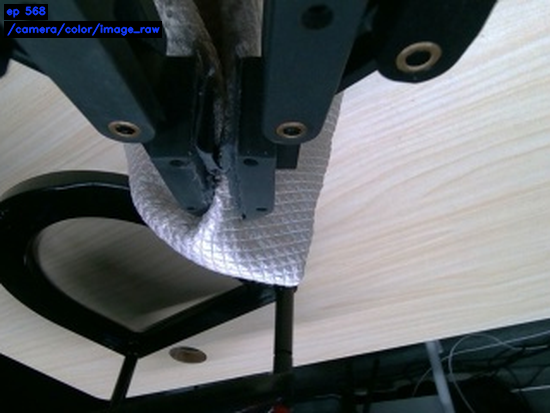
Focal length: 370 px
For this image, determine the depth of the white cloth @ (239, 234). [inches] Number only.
4.3
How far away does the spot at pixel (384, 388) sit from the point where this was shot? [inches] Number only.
75.3
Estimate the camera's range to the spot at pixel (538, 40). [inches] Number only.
8.1
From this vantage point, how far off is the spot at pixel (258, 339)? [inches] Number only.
17.7
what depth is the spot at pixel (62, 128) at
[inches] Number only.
9.9
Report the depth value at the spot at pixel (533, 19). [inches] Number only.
7.8
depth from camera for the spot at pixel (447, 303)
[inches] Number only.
14.9
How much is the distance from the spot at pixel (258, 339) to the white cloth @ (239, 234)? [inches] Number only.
14.7
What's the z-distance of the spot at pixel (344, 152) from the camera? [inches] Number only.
10.2
